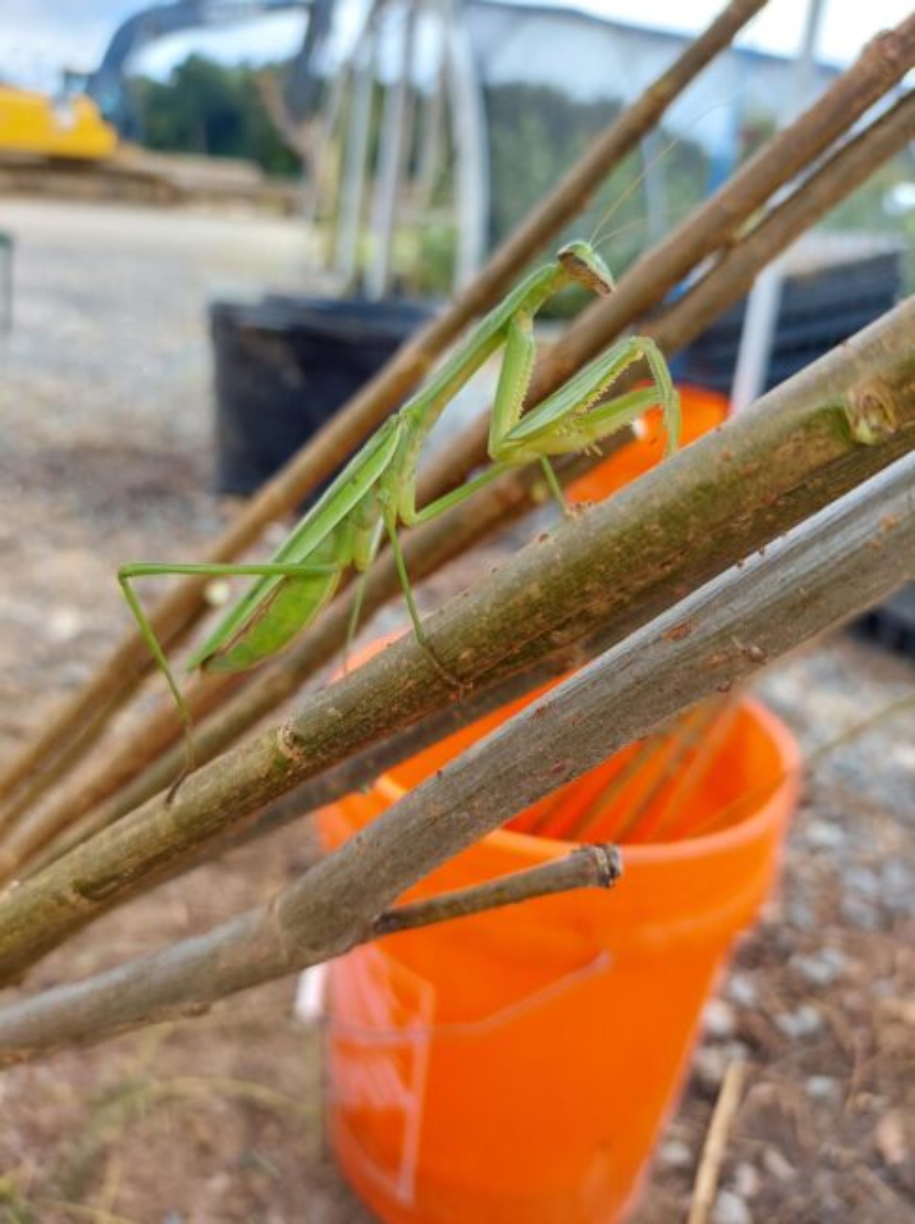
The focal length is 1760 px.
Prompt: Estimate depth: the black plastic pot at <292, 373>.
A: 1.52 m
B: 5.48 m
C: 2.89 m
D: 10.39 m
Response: C

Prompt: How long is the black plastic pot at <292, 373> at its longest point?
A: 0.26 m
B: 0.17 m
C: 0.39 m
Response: C

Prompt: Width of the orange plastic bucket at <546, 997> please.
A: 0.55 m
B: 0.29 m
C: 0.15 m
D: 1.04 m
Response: B

